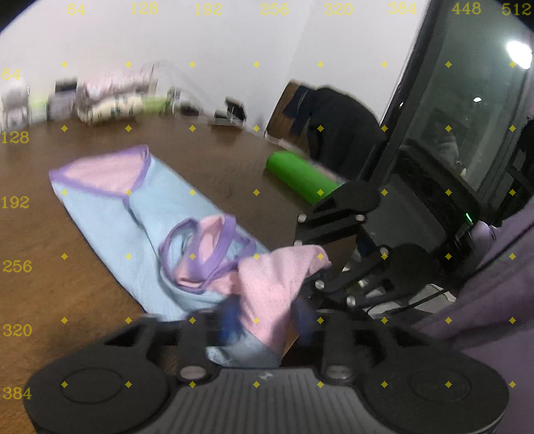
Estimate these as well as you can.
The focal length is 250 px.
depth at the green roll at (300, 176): 399mm
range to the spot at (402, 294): 166mm
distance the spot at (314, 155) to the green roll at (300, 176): 541mm
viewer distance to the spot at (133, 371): 53mm
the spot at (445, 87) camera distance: 900mm
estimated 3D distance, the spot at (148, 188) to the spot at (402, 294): 286mm
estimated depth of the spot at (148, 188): 271mm
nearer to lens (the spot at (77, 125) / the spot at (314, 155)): the spot at (77, 125)
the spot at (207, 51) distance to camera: 724mm
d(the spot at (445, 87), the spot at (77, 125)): 1618mm
